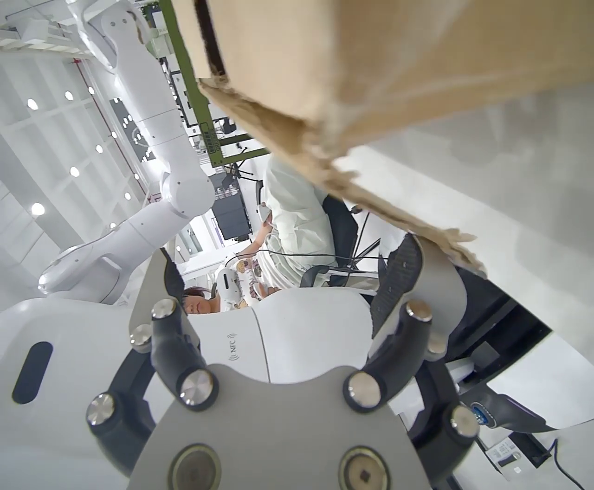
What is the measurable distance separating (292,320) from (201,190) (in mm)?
336

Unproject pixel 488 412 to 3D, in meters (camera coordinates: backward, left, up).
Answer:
(-0.455, -0.471, -0.413)

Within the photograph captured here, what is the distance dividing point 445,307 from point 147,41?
1.748 feet

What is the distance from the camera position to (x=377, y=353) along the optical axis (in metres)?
0.070

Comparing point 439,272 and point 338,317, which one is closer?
point 439,272

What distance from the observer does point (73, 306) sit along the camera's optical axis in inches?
11.52

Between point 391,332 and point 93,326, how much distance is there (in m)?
0.364

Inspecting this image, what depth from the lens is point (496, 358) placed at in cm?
45.8

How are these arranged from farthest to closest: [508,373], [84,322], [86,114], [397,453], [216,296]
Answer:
[86,114], [216,296], [508,373], [84,322], [397,453]

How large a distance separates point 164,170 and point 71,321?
12.19 inches

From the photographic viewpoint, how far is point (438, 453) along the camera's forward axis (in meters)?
0.050

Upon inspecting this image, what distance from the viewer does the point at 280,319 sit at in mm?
328

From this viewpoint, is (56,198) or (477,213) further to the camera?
(56,198)

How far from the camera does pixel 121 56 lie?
328mm

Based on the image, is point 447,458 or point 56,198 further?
point 56,198

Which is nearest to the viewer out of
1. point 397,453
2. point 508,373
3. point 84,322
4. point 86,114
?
point 397,453

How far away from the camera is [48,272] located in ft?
1.274

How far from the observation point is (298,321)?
12.64 inches

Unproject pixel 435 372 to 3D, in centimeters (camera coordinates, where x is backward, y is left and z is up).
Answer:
(-7.3, -5.2, -4.8)

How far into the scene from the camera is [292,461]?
1.82 inches

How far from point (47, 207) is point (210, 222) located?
11.012 feet

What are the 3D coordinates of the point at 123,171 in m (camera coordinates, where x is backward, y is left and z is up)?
(-6.145, 4.671, 1.821)

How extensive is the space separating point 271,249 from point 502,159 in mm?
741
